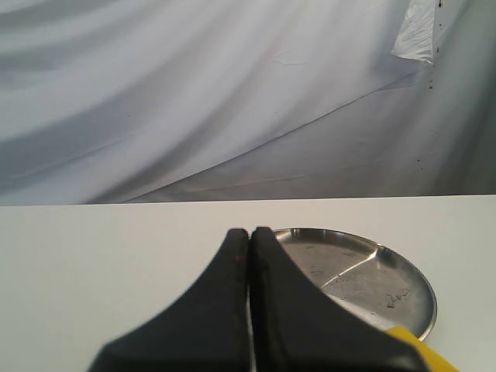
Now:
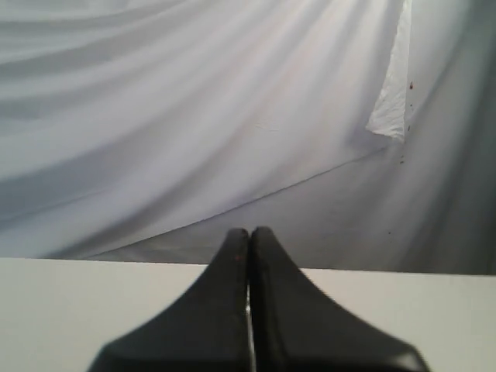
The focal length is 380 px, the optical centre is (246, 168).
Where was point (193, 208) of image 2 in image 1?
[216, 150]
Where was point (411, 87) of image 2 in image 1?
[440, 5]
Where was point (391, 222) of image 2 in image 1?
[419, 150]
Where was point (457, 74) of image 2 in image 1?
out of view
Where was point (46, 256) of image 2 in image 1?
[81, 203]
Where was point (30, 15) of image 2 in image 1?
out of view
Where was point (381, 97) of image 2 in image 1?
[407, 18]
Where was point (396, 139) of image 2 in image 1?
[424, 62]
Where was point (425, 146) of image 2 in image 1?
[456, 67]
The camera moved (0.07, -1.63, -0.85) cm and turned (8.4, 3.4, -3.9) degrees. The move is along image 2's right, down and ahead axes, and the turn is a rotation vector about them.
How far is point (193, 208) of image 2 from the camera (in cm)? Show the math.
Same point in image 1: (216, 150)
Lens distortion: small
With the camera's turn undone = (216, 150) rotated by (-8.4, -3.4, 3.9) degrees = (192, 203)
Disparity in y = 203 - 208 = -5 px, too small to triangulate
Estimated depth ≈ 119.5 cm
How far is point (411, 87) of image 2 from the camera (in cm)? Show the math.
Same point in image 1: (440, 5)
Lens distortion: small
With the camera's turn undone = (440, 5) rotated by (-8.4, -3.4, 3.9) degrees = (412, 82)
Disparity in y = 82 - 87 = -5 px, too small to triangulate
Estimated depth ≈ 128.5 cm
